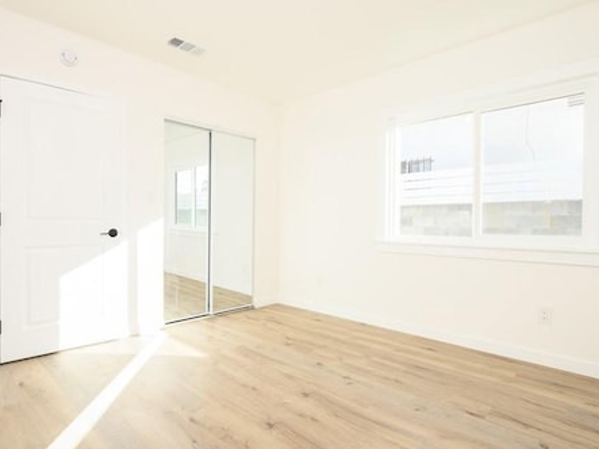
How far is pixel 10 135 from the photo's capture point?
8.18ft

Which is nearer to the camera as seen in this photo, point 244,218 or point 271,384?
point 271,384

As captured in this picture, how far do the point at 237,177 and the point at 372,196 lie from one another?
1.68 meters

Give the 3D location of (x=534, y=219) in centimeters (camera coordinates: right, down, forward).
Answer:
(190, -4, 301)

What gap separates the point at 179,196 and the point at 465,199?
299 centimetres

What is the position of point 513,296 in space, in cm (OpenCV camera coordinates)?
(173, 59, 302)

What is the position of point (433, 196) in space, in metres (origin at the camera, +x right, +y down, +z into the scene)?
(1.30, -0.28, 3.56)

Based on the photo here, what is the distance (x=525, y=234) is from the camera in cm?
306

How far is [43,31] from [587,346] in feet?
15.7

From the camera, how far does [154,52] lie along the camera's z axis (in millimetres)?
3158

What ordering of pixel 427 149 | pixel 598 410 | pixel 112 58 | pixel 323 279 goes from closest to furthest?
pixel 598 410, pixel 112 58, pixel 427 149, pixel 323 279

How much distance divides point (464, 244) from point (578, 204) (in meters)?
0.83

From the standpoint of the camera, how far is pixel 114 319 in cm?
309

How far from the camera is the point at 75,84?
9.24 ft

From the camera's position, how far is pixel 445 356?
3006 mm

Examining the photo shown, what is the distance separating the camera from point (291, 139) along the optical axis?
4.66 metres

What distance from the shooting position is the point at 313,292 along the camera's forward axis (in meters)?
4.42

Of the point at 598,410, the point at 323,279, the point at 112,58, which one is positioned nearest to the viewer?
the point at 598,410

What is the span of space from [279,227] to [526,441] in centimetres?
343

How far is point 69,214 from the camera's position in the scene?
281 centimetres

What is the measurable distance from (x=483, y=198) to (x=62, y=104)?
372cm

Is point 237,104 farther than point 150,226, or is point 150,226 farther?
point 237,104

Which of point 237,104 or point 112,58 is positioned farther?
point 237,104
